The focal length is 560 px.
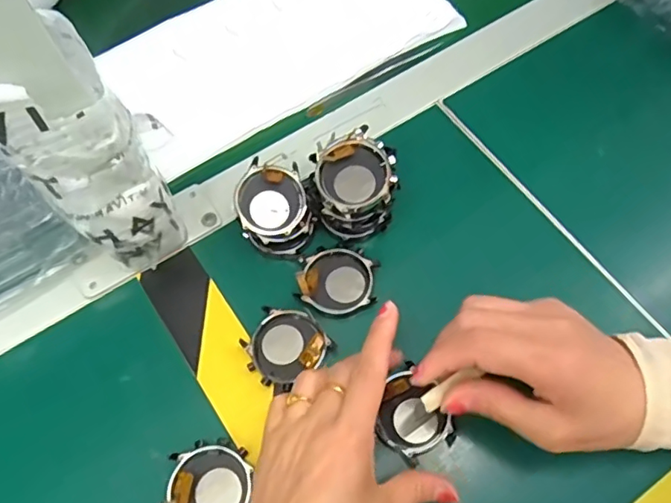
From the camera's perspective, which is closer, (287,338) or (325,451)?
(325,451)

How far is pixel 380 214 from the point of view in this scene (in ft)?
1.189

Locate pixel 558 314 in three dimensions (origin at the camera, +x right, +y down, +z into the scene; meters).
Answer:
(0.112, 0.031, 0.275)

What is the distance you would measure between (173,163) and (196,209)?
0.052 metres

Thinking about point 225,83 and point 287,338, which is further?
point 225,83

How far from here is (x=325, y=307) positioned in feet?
1.145

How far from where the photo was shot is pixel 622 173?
0.559 meters

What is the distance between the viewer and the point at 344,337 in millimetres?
348

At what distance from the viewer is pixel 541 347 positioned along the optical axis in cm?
25.4

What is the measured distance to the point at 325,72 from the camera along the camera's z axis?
45.4cm

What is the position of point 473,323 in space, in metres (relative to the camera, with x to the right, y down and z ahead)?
(0.069, 0.036, 0.276)

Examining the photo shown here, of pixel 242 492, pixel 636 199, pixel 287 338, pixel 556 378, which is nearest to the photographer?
pixel 556 378

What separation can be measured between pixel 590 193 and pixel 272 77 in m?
0.359

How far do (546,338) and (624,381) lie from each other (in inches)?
1.91

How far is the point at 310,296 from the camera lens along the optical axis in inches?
13.75

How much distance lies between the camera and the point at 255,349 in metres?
0.336

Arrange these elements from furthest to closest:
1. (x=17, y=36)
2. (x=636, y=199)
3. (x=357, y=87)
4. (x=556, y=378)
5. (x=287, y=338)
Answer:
(x=636, y=199) → (x=357, y=87) → (x=287, y=338) → (x=556, y=378) → (x=17, y=36)

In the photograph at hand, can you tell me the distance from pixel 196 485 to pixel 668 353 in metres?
0.262

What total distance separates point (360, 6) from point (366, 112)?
11.5 cm

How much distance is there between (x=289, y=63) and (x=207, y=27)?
0.074 metres

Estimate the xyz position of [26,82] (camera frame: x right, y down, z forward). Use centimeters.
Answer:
(-12.6, -6.9, 23.5)

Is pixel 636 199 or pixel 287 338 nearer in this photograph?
pixel 287 338

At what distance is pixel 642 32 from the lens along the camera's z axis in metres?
0.474
